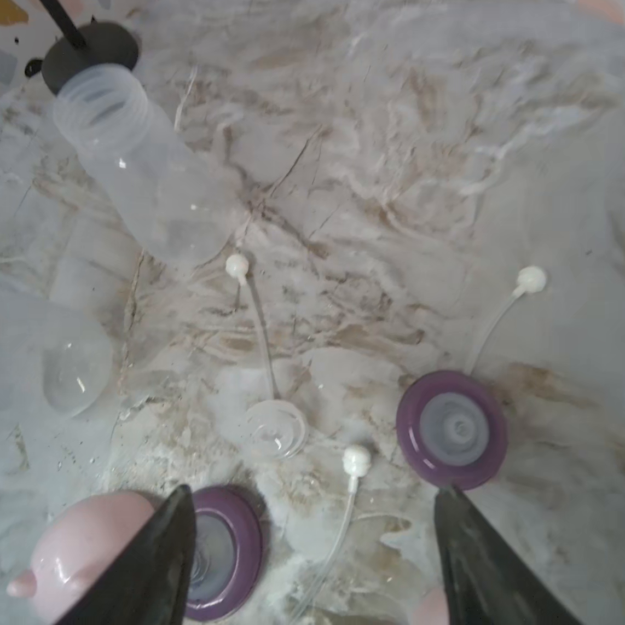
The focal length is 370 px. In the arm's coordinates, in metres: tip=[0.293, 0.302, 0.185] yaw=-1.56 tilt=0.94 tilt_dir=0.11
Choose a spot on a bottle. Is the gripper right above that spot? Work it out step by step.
Bottle: pixel (177, 208)
Going straight down, the gripper lands at: (350, 499)
Offset right in the picture ≈ -0.116 m
Offset up in the picture ≈ 0.172 m
Picture right, in the arm's axes = (cos(yaw), sin(yaw)) = (cos(-1.56), sin(-1.56)) = (0.011, -1.000)
Picture up, in the arm's axes = (-sin(yaw), cos(yaw)) = (1.000, 0.011)
Move = offset right × picture right + offset up × picture up = -0.116 × (0.011, -1.000) + 0.172 × (1.000, 0.011) = (0.171, 0.118) m
Goal = tip + move = (0.293, 0.302) + (0.171, 0.118) = (0.464, 0.420) m
Distance to move = √(0.171² + 0.118²) = 0.208 m
Lined up (within 0.02 m)? 0.208 ≥ 0.02, so no
